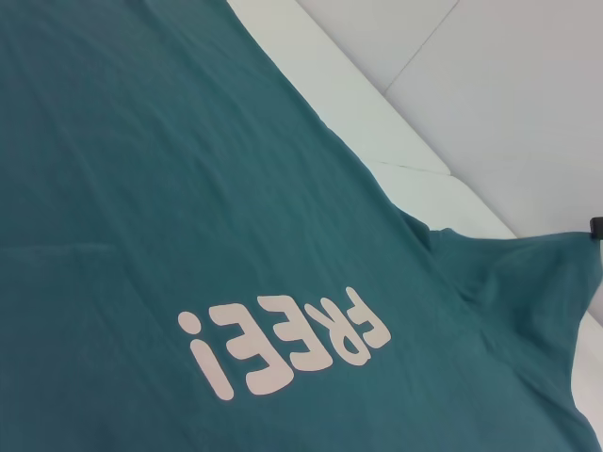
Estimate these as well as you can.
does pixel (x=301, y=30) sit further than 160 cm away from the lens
no
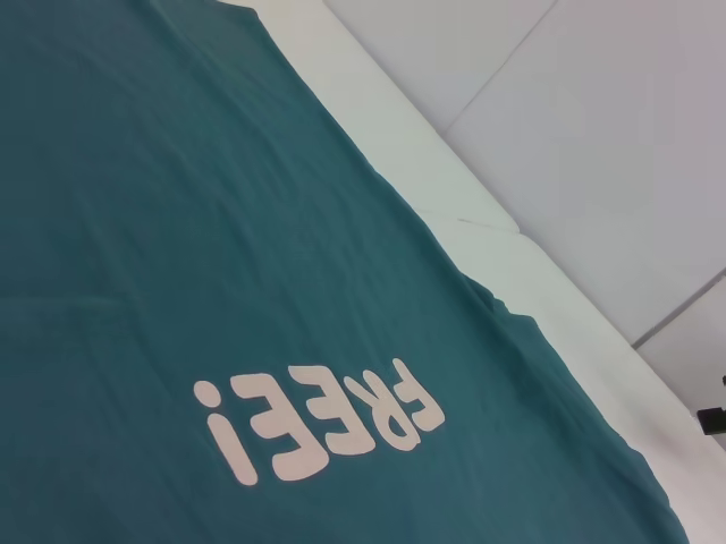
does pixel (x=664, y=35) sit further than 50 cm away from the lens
yes
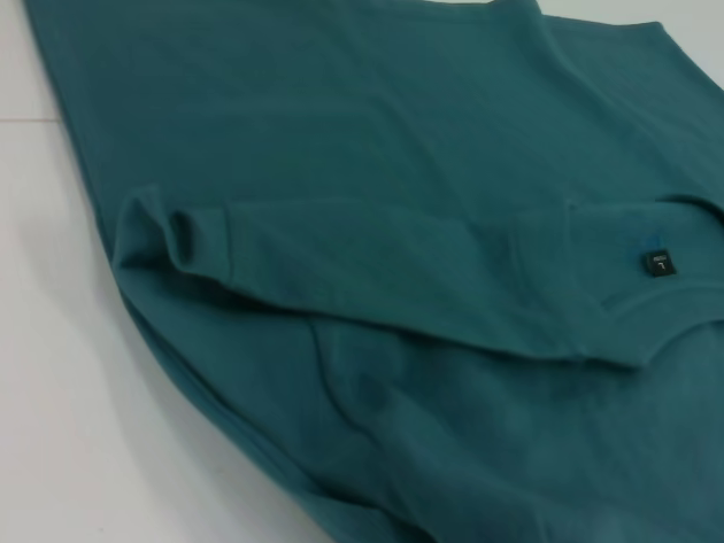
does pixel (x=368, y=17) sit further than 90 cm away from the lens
no
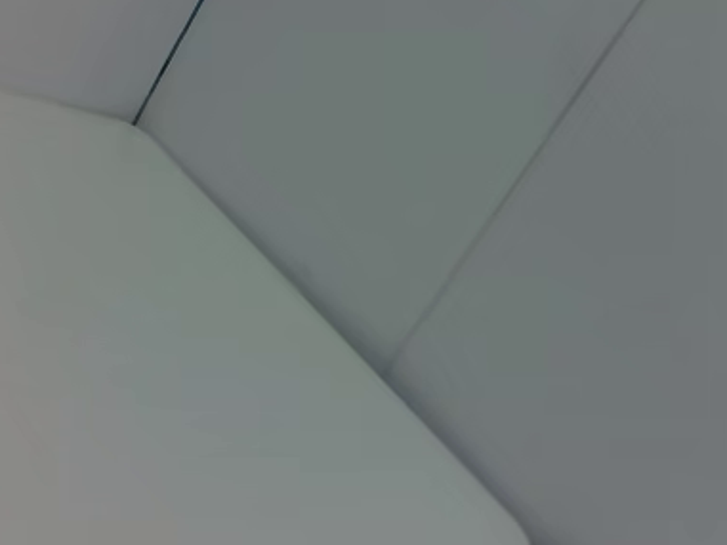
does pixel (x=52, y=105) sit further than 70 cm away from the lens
yes
